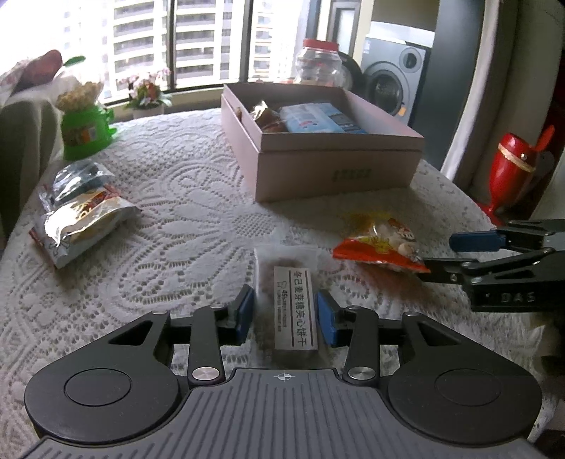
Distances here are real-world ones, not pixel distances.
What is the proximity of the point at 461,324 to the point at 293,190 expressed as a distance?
18.7cm

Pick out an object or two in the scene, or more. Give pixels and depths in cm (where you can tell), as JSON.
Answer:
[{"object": "red ornament", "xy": [512, 166]}, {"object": "red-lidded jar", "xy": [320, 64], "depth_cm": 37.7}, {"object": "green candy dispenser", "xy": [85, 127], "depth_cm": 26.8}, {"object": "blue packet", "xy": [318, 118], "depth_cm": 30.1}, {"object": "pink cardboard box", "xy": [339, 143], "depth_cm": 22.6}, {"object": "white label", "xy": [293, 307], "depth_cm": 13.7}]

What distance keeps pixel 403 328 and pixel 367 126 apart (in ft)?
1.109

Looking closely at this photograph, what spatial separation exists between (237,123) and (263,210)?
11.0 centimetres

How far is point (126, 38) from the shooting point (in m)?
1.545

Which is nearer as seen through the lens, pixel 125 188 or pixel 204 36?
pixel 125 188

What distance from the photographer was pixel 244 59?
2067mm

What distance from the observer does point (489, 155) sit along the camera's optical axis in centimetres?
116.2

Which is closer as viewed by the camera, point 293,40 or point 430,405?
point 430,405

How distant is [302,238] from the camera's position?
0.211 metres

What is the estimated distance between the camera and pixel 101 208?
187 mm

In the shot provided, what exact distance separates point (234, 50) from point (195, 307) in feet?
8.500

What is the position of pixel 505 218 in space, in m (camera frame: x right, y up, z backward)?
(1.307, 0.084, -1.141)

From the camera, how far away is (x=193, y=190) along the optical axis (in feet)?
0.807

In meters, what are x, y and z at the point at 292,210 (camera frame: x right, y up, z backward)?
(0.009, 0.020, -0.237)

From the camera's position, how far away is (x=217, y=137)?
33.6cm

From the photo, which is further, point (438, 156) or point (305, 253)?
point (438, 156)

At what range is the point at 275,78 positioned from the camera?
2378 mm
